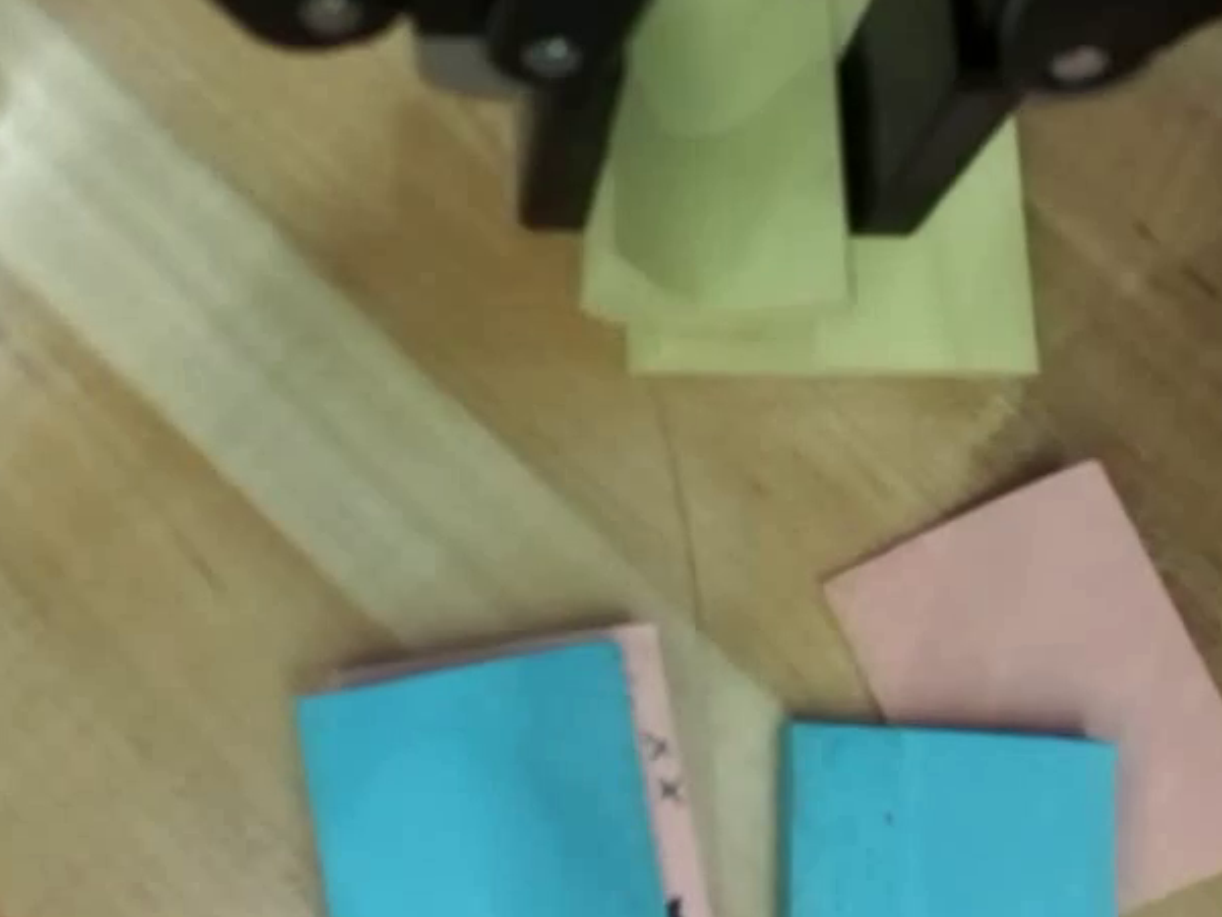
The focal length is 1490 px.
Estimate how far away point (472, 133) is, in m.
0.20
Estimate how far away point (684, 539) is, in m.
0.19
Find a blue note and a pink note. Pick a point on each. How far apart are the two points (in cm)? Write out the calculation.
Blue note: at (470, 763), depth ≈ 18.0 cm
Pink note: at (1013, 621), depth ≈ 19.0 cm
Difference in the image plane ≈ 7.1 cm
Depth difference = 19.0 - 18.0 = 1.0 cm
Total distance = √(difference in the image plane² + depth difference²) = √(7.1² + 1.0²) = 7.2 cm
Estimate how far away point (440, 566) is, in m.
0.19
